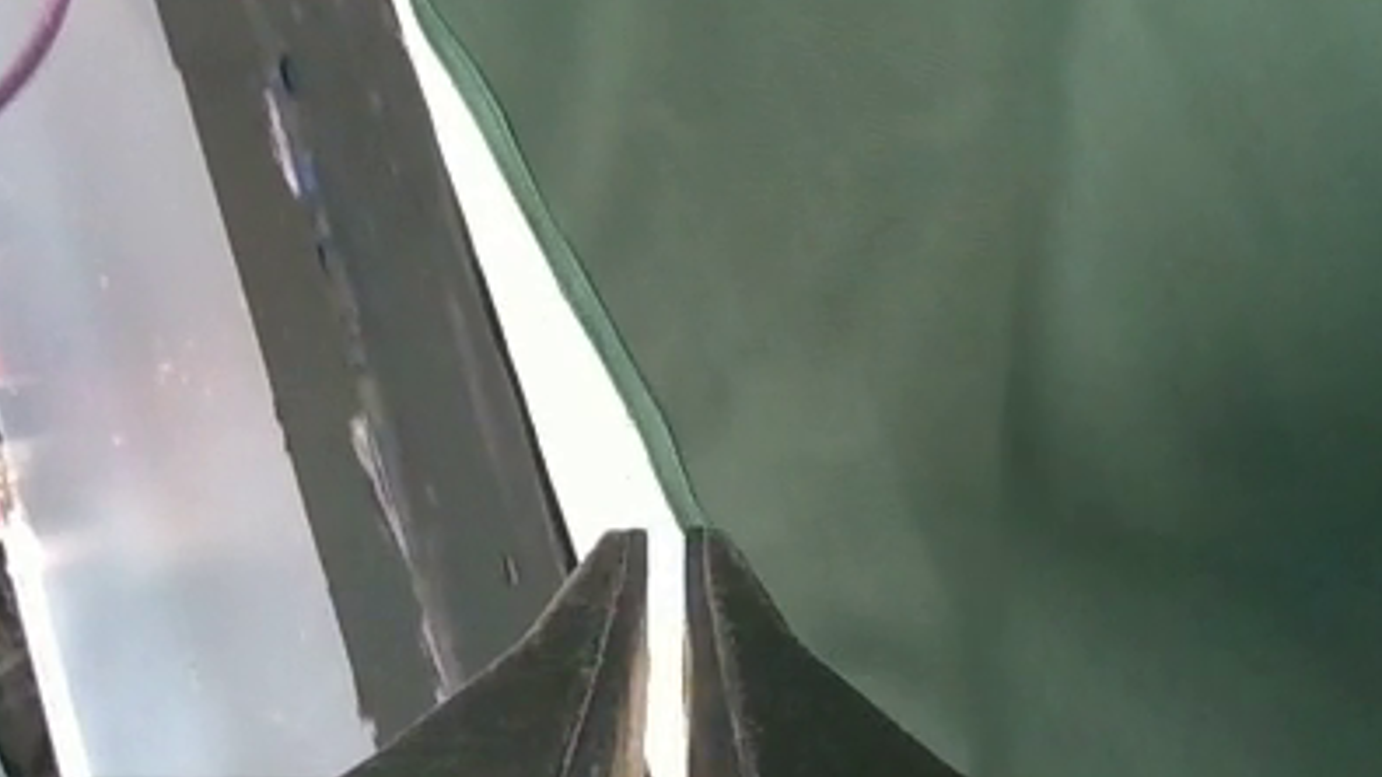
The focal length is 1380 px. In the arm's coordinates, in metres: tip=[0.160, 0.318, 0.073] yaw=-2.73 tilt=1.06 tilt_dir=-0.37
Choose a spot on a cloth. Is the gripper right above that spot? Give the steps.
Cloth: pixel (1114, 36)
Spot straight below the gripper: (1005, 470)
Gap right in the image: about 0.013 m
Gap up in the image: about 0.055 m
Image right, in the arm's axes = (cos(yaw), sin(yaw)) = (cos(-2.73), sin(-2.73)) = (-0.916, -0.400)
Image up, in the arm's axes = (-sin(yaw), cos(yaw)) = (0.400, -0.916)
Move = gap right * image right + gap up * image up = 0.013 * (-0.916, -0.400) + 0.055 * (0.400, -0.916) = (0.010, -0.056) m
New position = tip + move = (0.160, 0.318) + (0.010, -0.056) = (0.170, 0.262) m
Length of the move = sqrt(0.010^2 + (-0.056)^2) = 0.057 m
Lined up (within 0.02 m)? 0.057 >= 0.02, so no
